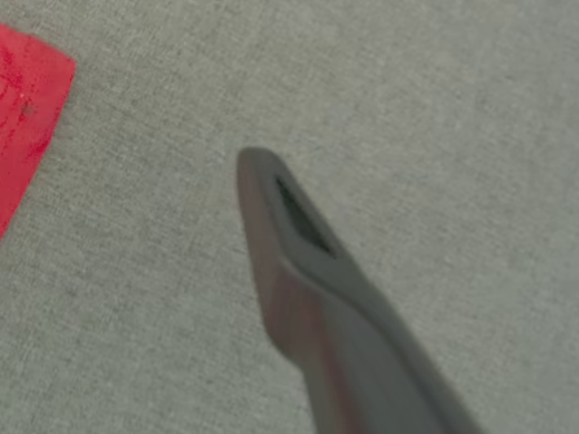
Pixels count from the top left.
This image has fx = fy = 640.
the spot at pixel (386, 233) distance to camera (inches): 10.0
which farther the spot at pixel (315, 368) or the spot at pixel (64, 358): spot at pixel (64, 358)
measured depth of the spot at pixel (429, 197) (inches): 10.3
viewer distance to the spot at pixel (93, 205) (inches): 7.9
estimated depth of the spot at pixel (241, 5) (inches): 8.6
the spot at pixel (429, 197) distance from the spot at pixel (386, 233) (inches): 0.9
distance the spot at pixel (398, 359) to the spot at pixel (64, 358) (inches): 5.9
